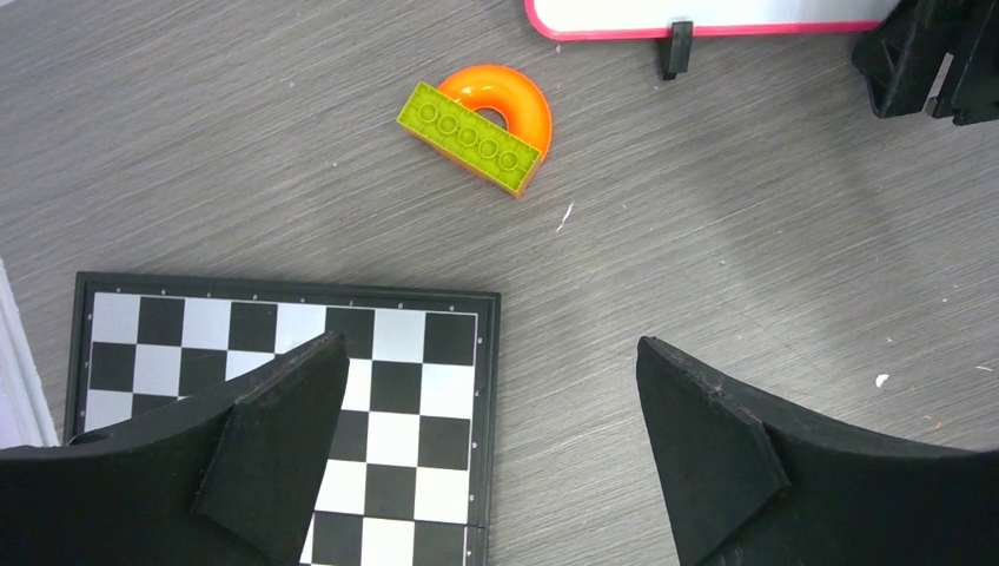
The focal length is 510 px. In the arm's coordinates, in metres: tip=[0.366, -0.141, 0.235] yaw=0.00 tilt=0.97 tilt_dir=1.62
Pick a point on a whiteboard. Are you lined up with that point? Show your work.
Whiteboard: at (588, 22)
Going straight down, the gripper lands at: (519, 339)
Error right in the picture ≈ 0.048 m
Error up in the picture ≈ 0.209 m
Picture right, in the arm's axes = (cos(yaw), sin(yaw)) = (cos(0.00), sin(0.00)) = (1.000, 0.000)
Picture up, in the arm's axes = (-sin(yaw), cos(yaw)) = (0.000, 1.000)
Move = error right × picture right + error up × picture up = 0.048 × (1.000, 0.000) + 0.209 × (0.000, 1.000) = (0.048, 0.209) m
Target = tip + move = (0.366, -0.141) + (0.048, 0.209) = (0.414, 0.068) m
Distance to move = √(0.048² + 0.209²) = 0.214 m
Lined up (within 0.02 m)? 0.214 ≥ 0.02, so no
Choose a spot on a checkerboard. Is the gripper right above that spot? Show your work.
Checkerboard: at (174, 333)
Going straight down, the gripper lands at: (519, 339)
Error right in the picture ≈ -0.250 m
Error up in the picture ≈ 0.004 m
Picture right, in the arm's axes = (cos(yaw), sin(yaw)) = (cos(0.00), sin(0.00)) = (1.000, 0.000)
Picture up, in the arm's axes = (-sin(yaw), cos(yaw)) = (0.000, 1.000)
Move = error right × picture right + error up × picture up = -0.250 × (1.000, 0.000) + 0.004 × (0.000, 1.000) = (-0.250, 0.004) m
Target = tip + move = (0.366, -0.141) + (-0.250, 0.004) = (0.116, -0.137) m
Distance to move = √((-0.250)² + 0.004²) = 0.250 m
Lined up (within 0.02 m)? 0.250 ≥ 0.02, so no
